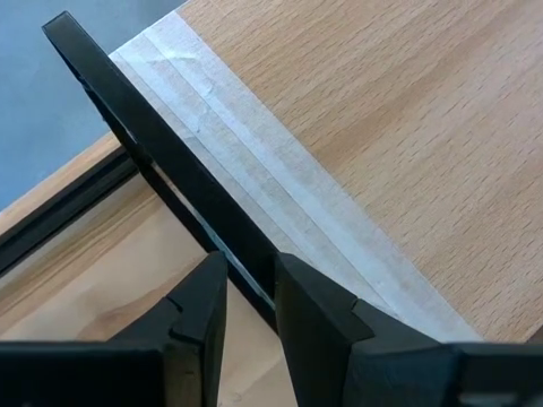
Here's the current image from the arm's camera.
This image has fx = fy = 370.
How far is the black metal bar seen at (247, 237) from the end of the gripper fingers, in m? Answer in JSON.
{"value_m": 0.01}
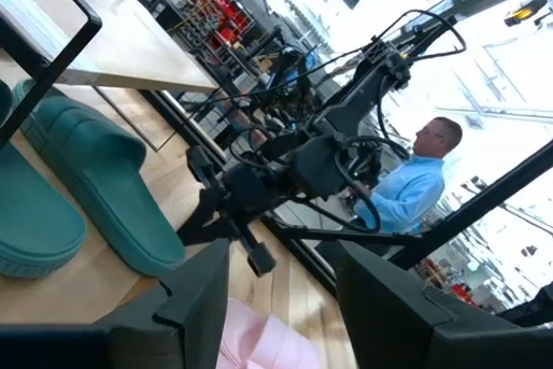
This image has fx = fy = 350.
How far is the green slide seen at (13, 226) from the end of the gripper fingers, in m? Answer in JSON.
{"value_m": 0.21}
